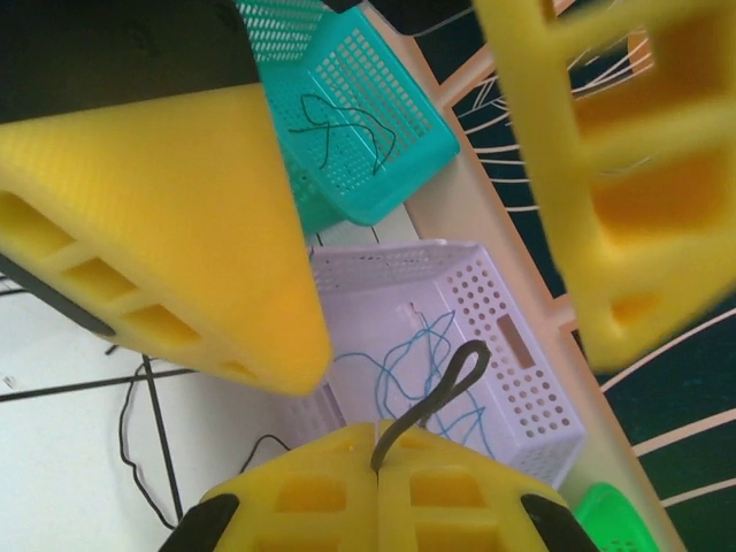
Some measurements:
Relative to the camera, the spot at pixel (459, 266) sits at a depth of 57.1 cm.
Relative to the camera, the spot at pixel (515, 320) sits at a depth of 53.9 cm.
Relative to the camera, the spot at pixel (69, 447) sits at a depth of 23.7 cm.
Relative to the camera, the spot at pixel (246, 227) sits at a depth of 7.9 cm.
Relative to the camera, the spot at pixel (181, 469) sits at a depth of 27.0 cm.
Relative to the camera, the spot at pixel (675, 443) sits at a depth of 47.0 cm.
